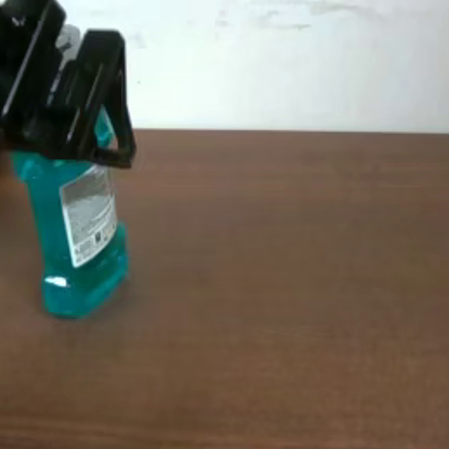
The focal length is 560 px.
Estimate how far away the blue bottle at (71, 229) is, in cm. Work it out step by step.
Actual size: about 4.9 cm
Endpoints: (38, 237), (116, 220)
Size in the image = sqrt((116 - 38)^2 + (237 - 220)^2) = 80 px
Depth = focal length * actual size / size in the image = 560 * 4.9 / 80 = 34.3 cm
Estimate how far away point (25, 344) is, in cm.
34.2
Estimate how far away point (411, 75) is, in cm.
59.5
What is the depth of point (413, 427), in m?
0.29
